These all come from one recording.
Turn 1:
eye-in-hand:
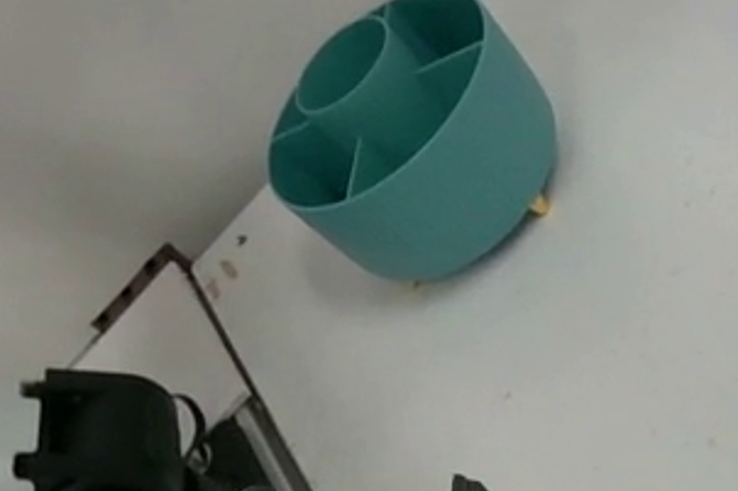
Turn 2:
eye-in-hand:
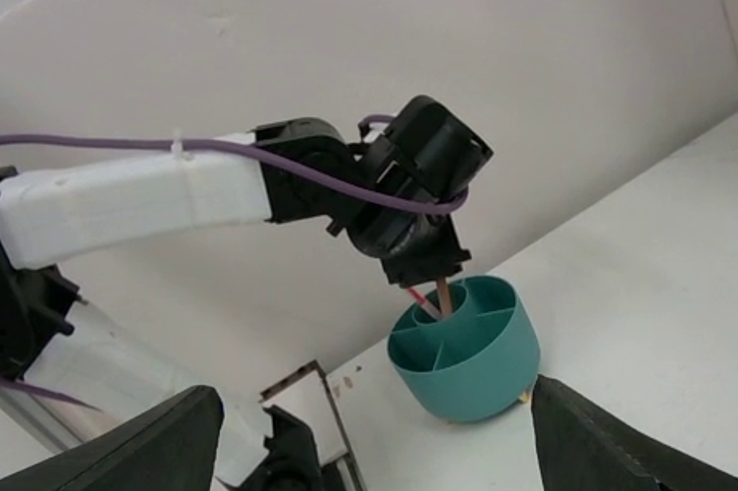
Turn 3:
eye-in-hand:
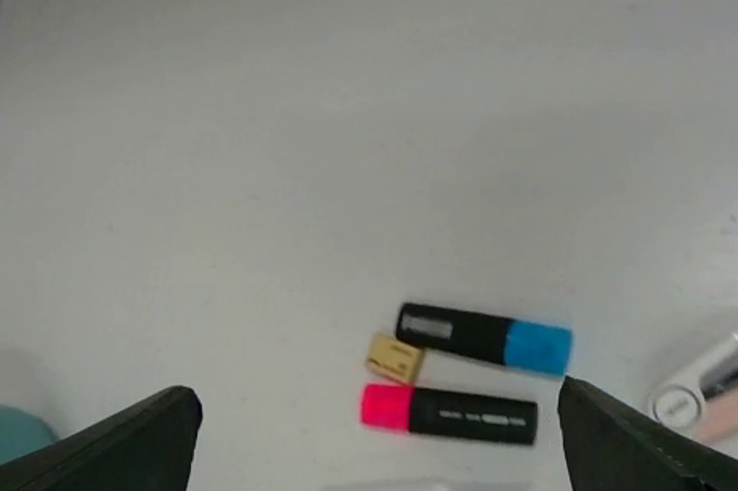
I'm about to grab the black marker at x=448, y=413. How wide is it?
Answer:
25 millimeters
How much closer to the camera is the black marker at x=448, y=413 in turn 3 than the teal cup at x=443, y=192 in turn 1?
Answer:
113 millimeters
